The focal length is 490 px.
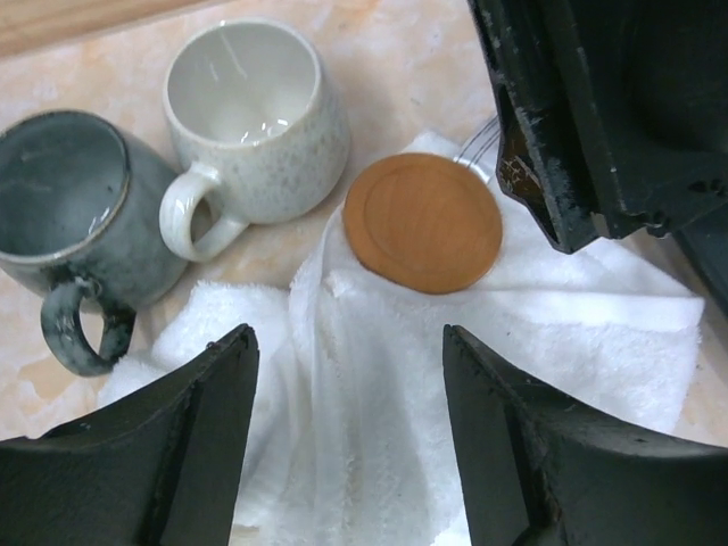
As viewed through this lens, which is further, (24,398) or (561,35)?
(24,398)

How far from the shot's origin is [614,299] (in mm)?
262

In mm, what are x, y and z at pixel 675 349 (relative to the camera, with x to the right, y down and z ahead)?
(157, 39, 250)

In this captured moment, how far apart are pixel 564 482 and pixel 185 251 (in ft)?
0.680

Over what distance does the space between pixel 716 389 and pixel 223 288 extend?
0.259m

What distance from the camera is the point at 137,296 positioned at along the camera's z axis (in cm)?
25.0

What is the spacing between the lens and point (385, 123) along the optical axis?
321mm

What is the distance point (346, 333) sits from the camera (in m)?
0.209

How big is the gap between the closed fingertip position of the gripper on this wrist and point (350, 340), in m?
0.060

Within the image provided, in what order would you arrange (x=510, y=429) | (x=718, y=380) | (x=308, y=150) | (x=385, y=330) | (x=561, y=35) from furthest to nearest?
1. (x=718, y=380)
2. (x=308, y=150)
3. (x=385, y=330)
4. (x=561, y=35)
5. (x=510, y=429)

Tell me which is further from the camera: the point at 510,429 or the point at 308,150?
the point at 308,150

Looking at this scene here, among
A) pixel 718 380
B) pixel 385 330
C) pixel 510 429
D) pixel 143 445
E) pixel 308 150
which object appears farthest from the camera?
pixel 718 380

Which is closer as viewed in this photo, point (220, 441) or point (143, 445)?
point (143, 445)

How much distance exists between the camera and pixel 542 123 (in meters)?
0.149

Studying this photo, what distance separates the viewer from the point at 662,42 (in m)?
0.115

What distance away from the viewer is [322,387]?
0.641 ft

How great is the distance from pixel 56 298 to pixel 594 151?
0.714 feet

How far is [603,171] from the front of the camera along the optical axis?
139 millimetres

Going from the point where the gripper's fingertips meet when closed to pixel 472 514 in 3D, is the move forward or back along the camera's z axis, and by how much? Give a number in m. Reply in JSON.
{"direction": "back", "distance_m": 0.034}

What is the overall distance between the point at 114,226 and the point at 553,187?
0.592ft

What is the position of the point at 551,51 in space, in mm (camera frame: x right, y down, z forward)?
(52, -62, 138)

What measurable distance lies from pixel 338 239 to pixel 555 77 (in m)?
0.145

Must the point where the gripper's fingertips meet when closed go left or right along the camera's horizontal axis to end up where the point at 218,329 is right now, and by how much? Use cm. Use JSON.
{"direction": "left", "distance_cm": 6.1}

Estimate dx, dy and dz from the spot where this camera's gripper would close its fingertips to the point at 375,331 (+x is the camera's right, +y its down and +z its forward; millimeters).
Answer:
(10, 6, 64)

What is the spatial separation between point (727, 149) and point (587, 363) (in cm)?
15.4

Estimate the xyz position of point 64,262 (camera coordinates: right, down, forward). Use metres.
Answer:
(-0.132, -0.005, 0.210)

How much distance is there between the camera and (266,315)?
0.726 feet
